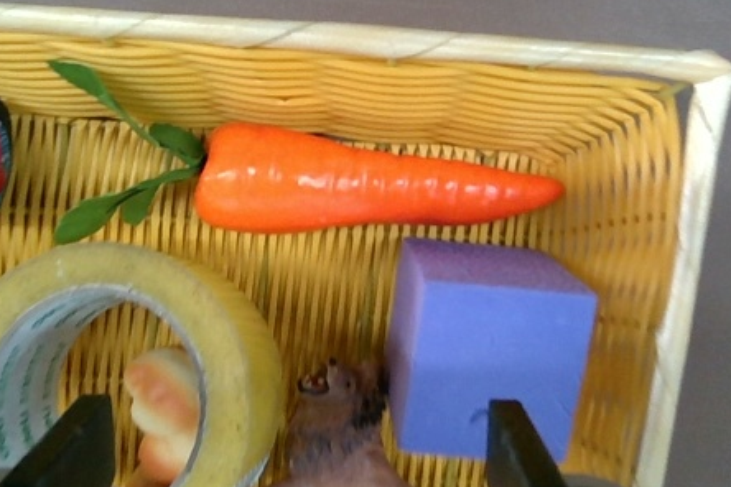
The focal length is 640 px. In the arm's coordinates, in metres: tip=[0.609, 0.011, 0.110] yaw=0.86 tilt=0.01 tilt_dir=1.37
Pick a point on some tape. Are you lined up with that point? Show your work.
Tape: pixel (228, 352)
Going straight down, the gripper lands at: (318, 293)
Error right in the image ≈ -0.028 m
Error up in the image ≈ -0.001 m
Image right, in the arm's axes = (cos(yaw), sin(yaw)) = (cos(0.86), sin(0.86)) = (0.652, 0.758)
Image up, in the arm's axes = (-sin(yaw), cos(yaw)) = (-0.758, 0.652)
Move = error right × image right + error up × image up = -0.028 × (0.652, 0.758) + (-0.001) × (-0.758, 0.652) = (-0.017, -0.022) m
New position = tip + move = (0.609, 0.011) + (-0.017, -0.022) = (0.592, -0.011) m
Length of the move = √((-0.017)² + (-0.022)²) = 0.028 m
Lined up (within 0.02 m)? 0.028 ≥ 0.02, so no
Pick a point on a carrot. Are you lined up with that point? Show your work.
Carrot: pixel (361, 181)
Going straight down, the gripper lands at: (318, 293)
Error right in the image ≈ 0.018 m
Error up in the image ≈ 0.051 m
Image right, in the arm's axes = (cos(yaw), sin(yaw)) = (cos(0.86), sin(0.86)) = (0.652, 0.758)
Image up, in the arm's axes = (-sin(yaw), cos(yaw)) = (-0.758, 0.652)
Move = error right × image right + error up × image up = 0.018 × (0.652, 0.758) + 0.051 × (-0.758, 0.652) = (-0.027, 0.047) m
New position = tip + move = (0.609, 0.011) + (-0.027, 0.047) = (0.582, 0.058) m
Length of the move = √((-0.027)² + 0.047²) = 0.054 m
Lined up (within 0.02 m)? 0.054 ≥ 0.02, so no
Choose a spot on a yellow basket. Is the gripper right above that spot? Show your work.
Yellow basket: pixel (311, 41)
Going straight down, the gripper lands at: (318, 293)
Error right in the image ≈ 0.002 m
Error up in the image ≈ 0.098 m
Image right, in the arm's axes = (cos(yaw), sin(yaw)) = (cos(0.86), sin(0.86)) = (0.652, 0.758)
Image up, in the arm's axes = (-sin(yaw), cos(yaw)) = (-0.758, 0.652)
Move = error right × image right + error up × image up = 0.002 × (0.652, 0.758) + 0.098 × (-0.758, 0.652) = (-0.073, 0.065) m
New position = tip + move = (0.609, 0.011) + (-0.073, 0.065) = (0.536, 0.076) m
Length of the move = √((-0.073)² + 0.065²) = 0.098 m
Lined up (within 0.02 m)? 0.098 ≥ 0.02, so no
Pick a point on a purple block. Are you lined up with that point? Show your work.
Purple block: pixel (494, 334)
Going straight down, the gripper lands at: (318, 293)
Error right in the image ≈ 0.062 m
Error up in the image ≈ 0.002 m
Image right, in the arm's axes = (cos(yaw), sin(yaw)) = (cos(0.86), sin(0.86)) = (0.652, 0.758)
Image up, in the arm's axes = (-sin(yaw), cos(yaw)) = (-0.758, 0.652)
Move = error right × image right + error up × image up = 0.062 × (0.652, 0.758) + 0.002 × (-0.758, 0.652) = (0.039, 0.048) m
New position = tip + move = (0.609, 0.011) + (0.039, 0.048) = (0.648, 0.059) m
Length of the move = √(0.039² + 0.048²) = 0.062 m
Lined up (within 0.02 m)? 0.062 ≥ 0.02, so no
